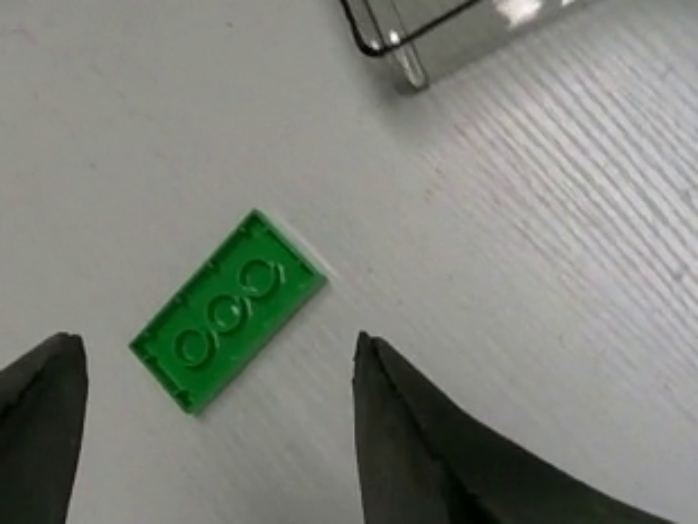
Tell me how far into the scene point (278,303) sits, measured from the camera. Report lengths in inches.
11.4 inches
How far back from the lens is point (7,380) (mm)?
117 millimetres
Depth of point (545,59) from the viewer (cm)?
28.1 centimetres
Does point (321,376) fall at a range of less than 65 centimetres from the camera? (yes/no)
Yes
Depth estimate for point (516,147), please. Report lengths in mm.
280 millimetres
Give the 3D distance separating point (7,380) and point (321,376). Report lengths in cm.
17.5 centimetres
